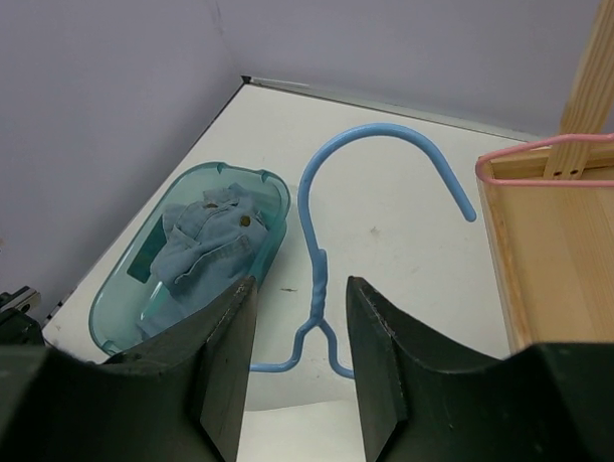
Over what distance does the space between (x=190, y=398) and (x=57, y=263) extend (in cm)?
85.7

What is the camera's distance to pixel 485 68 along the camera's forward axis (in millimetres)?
648

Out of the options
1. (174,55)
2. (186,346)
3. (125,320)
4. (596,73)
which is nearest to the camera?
(186,346)

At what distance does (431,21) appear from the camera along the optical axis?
627 mm

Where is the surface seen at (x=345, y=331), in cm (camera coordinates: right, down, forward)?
(5.6, 14.8, 58.3)

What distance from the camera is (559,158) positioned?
571 millimetres

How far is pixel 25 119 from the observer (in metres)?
0.65

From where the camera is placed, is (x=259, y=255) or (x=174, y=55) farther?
(x=174, y=55)

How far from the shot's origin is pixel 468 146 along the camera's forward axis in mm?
703

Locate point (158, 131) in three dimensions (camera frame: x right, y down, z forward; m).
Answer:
(-0.331, -0.222, 0.872)

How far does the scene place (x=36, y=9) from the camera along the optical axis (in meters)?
0.61

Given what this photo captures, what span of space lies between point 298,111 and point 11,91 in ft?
1.72

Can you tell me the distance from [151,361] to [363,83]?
0.83 m

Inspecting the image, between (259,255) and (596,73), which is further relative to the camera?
(259,255)

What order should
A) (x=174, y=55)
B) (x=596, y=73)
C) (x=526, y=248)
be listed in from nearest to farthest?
(x=596, y=73)
(x=526, y=248)
(x=174, y=55)

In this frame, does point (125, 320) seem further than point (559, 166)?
Yes

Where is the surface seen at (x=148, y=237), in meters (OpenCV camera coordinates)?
(-0.278, 0.011, 0.687)

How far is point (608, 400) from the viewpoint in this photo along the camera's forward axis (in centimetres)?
3.0

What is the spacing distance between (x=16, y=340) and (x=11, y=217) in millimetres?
619

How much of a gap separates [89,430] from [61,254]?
2.856ft

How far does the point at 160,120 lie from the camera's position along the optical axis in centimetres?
86.8

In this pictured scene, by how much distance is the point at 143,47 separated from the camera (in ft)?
2.55

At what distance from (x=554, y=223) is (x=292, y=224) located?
1.341 feet
